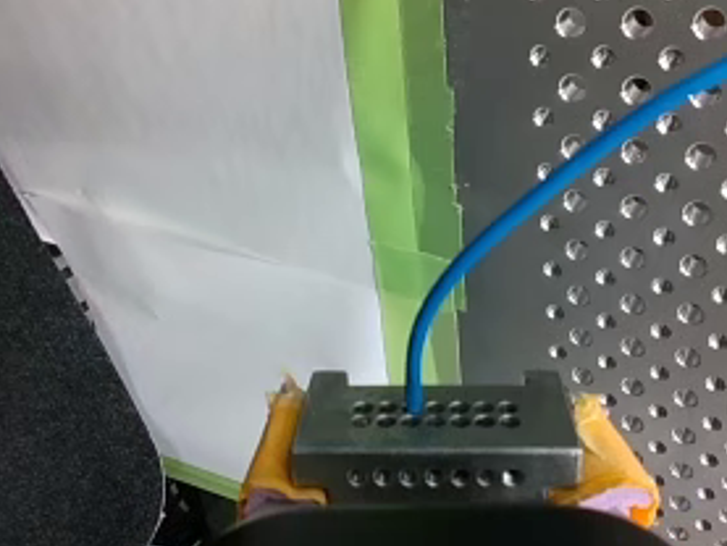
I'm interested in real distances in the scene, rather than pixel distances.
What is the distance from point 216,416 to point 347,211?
8.45 inches

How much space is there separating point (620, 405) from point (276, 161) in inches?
6.89

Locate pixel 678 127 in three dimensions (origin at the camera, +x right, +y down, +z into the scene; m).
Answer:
(0.096, -0.044, 0.237)

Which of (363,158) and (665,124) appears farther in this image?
(363,158)

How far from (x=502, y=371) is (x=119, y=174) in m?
0.225

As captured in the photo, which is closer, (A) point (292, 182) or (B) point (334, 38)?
(B) point (334, 38)

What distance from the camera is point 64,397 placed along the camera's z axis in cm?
52.7

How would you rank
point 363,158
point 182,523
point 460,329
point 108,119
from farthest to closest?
1. point 182,523
2. point 108,119
3. point 460,329
4. point 363,158

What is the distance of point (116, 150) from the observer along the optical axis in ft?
1.351

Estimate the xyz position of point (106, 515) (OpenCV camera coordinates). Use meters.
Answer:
(-0.168, 0.160, 0.528)

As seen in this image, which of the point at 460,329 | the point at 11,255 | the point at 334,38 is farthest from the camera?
the point at 11,255

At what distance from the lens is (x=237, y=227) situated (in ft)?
1.258

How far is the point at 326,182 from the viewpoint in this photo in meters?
0.330

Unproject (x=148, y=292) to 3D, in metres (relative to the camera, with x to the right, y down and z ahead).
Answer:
(-0.125, 0.012, 0.473)

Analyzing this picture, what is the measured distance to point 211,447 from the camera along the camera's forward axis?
0.520 metres

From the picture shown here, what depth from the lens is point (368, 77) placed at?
0.942ft

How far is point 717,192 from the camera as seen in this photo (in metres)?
0.241

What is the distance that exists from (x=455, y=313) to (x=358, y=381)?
82 mm

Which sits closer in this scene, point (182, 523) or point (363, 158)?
point (363, 158)

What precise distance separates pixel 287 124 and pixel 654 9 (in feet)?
0.501

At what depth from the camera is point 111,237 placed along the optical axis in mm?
467

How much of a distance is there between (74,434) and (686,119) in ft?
1.431

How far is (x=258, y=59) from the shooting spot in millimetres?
314
